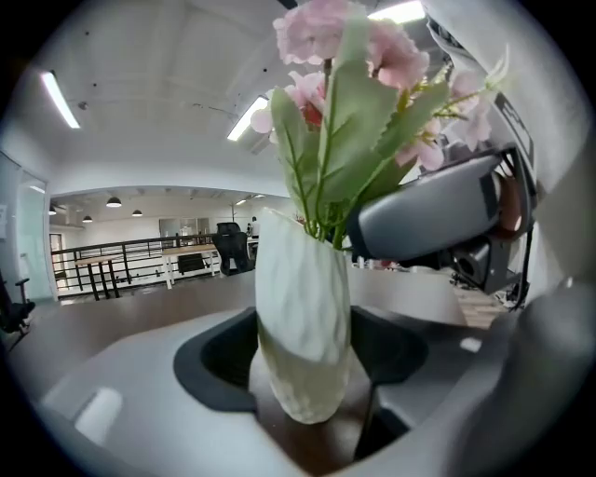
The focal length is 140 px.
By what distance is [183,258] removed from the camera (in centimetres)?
309.0

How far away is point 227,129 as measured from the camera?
262.7cm

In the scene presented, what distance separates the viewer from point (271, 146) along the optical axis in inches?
140.13

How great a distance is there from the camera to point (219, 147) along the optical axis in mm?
2970

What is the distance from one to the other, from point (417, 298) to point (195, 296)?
0.667 m

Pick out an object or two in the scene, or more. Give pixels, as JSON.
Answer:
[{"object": "white ribbed vase", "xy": [304, 345]}]

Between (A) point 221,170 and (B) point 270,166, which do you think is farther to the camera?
(B) point 270,166

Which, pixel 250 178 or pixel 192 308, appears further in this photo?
pixel 250 178

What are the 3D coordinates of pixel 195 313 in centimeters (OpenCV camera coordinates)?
(-27.6, 19.5, 28.9)

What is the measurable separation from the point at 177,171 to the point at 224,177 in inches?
45.20

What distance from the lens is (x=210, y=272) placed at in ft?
10.101

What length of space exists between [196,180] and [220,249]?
7.268 feet

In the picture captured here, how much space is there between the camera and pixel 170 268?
2.257m

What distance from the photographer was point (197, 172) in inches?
105.51

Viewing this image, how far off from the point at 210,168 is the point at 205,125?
3.407 ft

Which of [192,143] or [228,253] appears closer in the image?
[228,253]

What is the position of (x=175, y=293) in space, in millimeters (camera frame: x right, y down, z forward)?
(-461, 199, 395)

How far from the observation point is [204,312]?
11.77 inches
